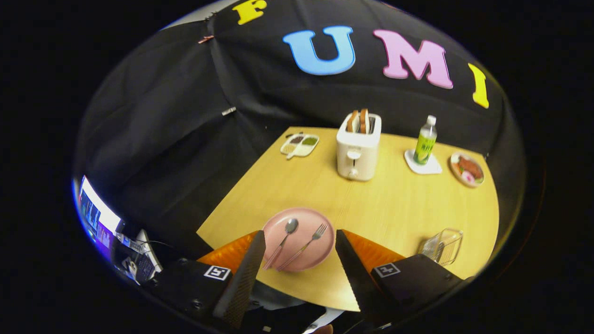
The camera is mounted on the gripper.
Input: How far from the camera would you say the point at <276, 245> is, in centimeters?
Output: 35.0 centimeters.
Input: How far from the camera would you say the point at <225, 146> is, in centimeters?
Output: 87.8 centimeters.
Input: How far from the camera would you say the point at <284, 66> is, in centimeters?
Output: 60.0 centimeters.
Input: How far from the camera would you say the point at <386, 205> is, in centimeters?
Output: 36.3 centimeters.
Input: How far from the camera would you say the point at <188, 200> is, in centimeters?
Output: 71.6 centimeters.
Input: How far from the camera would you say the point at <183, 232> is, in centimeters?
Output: 67.9 centimeters.
